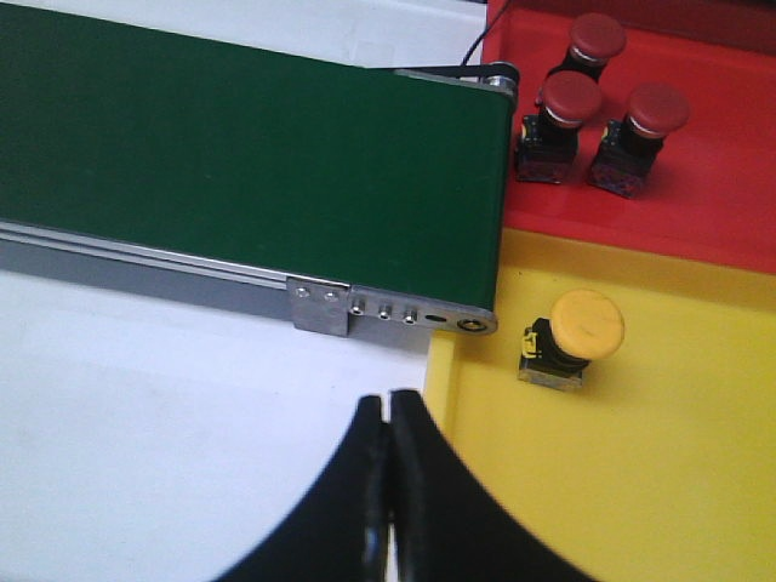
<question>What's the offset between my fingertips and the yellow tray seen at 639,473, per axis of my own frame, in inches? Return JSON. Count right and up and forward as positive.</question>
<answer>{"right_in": 5.6, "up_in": -6.1, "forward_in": 7.3}</answer>
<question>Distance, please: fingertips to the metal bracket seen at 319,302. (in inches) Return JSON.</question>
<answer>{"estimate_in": 8.5}</answer>
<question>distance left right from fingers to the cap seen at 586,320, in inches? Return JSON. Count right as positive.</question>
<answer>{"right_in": 3.8}</answer>
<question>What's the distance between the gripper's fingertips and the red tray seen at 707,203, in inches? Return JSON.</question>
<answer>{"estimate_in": 15.8}</answer>
